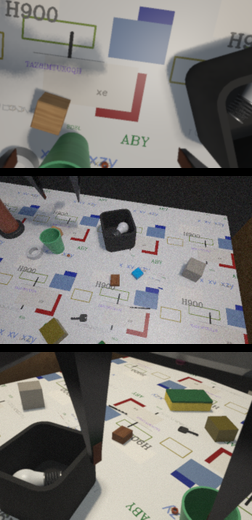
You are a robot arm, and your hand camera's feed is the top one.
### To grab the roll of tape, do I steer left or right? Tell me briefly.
Left, I think.

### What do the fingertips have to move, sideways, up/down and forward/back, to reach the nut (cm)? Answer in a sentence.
Shift 1.2 cm to the right, 12.2 cm down and 14.6 cm forward.

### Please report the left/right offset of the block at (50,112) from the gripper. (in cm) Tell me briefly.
5.7 cm to the left, more or less.

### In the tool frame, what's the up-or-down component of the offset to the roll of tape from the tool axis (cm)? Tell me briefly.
10.9 cm down relative to the gripper axis.

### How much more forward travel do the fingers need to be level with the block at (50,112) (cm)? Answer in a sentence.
I'd say 11.7 cm.

